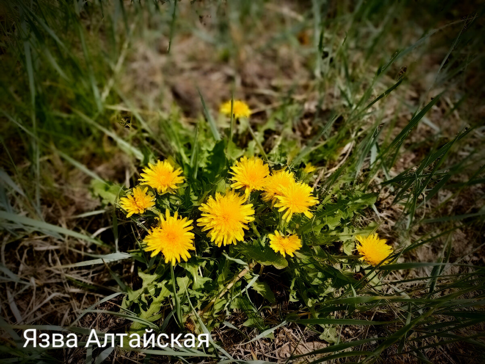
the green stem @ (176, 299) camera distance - 24.8 cm.
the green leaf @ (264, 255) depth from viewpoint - 25.8 cm.
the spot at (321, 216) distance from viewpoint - 27.2 cm.
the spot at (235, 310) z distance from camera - 27.3 cm.
